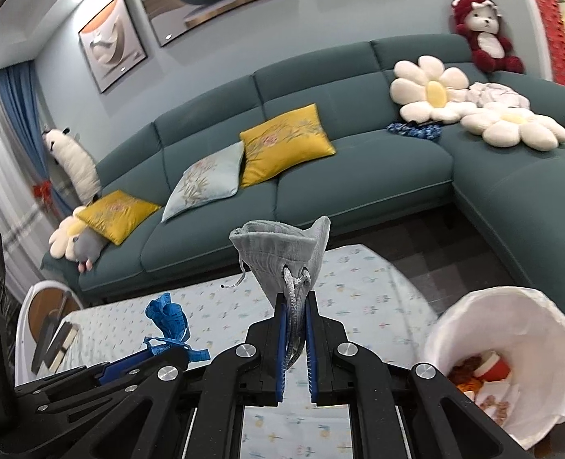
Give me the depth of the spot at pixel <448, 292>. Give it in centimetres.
approx. 75 cm
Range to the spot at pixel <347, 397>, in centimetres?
approx. 6 cm
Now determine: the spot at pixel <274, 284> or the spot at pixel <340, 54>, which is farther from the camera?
the spot at pixel <340, 54>
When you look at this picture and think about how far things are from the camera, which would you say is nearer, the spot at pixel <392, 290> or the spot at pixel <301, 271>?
the spot at pixel <301, 271>
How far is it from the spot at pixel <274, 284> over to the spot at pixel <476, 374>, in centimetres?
approx. 48 cm
